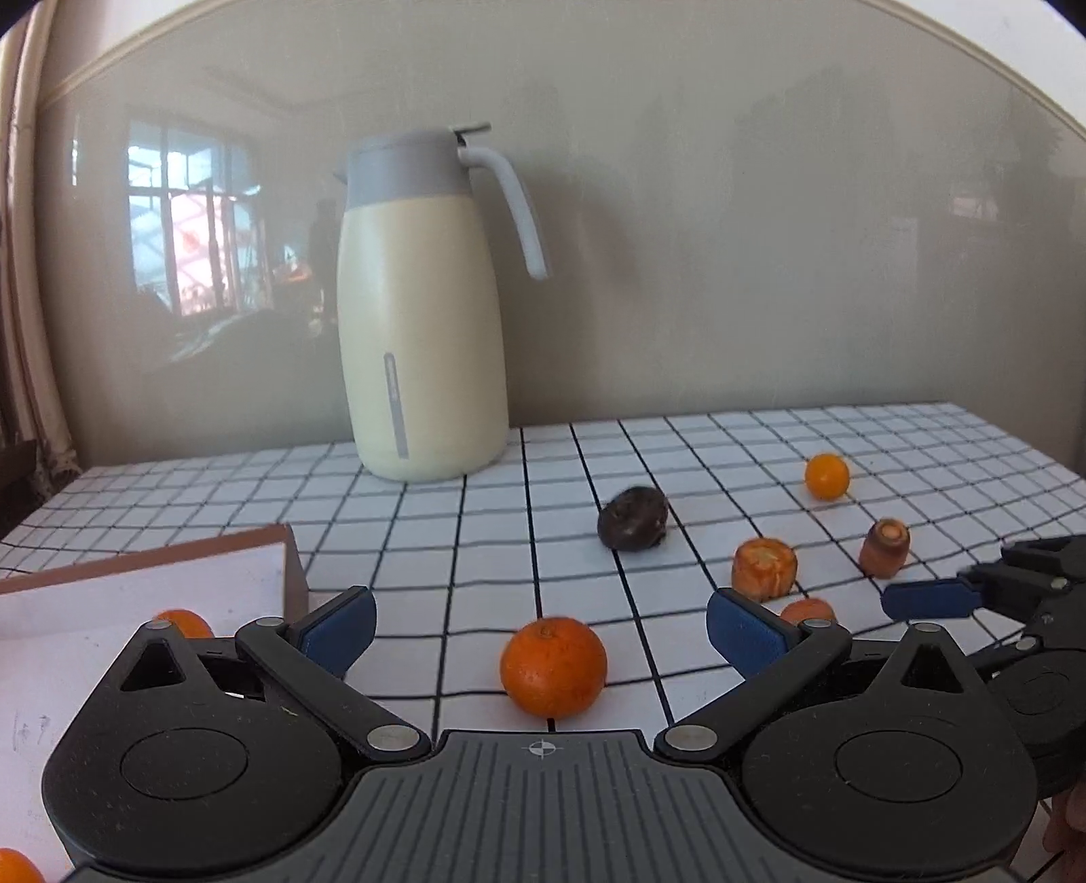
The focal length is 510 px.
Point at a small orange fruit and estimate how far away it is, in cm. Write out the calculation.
Location: (552, 666)
Edges: (499, 668), (607, 668)
Size in pixels = 607 - 499 = 108 px
Actual size: about 4.1 cm
Distance from the camera = focal length * actual size / size in pixels = 510 * 4.1 / 108 = 19.4 cm
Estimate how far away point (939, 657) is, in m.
0.069
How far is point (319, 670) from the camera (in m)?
0.076
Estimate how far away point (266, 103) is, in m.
0.365
